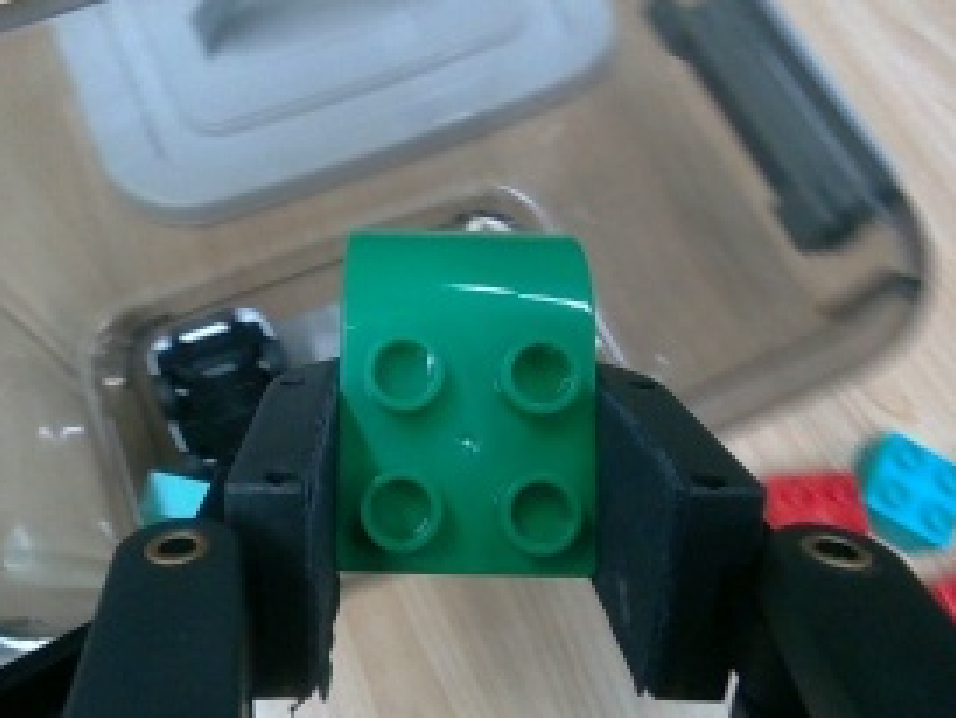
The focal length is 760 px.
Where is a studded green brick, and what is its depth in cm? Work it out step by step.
Location: (470, 313)
Endpoints: (465, 236), (465, 572)
Apparent size = 572 - 236 = 336 px
Actual size: about 4.9 cm
Depth = focal length * actual size / apparent size = 760 * 4.9 / 336 = 11.1 cm
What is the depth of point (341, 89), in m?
0.335
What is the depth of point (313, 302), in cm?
30.4
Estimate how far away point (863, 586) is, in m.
0.065
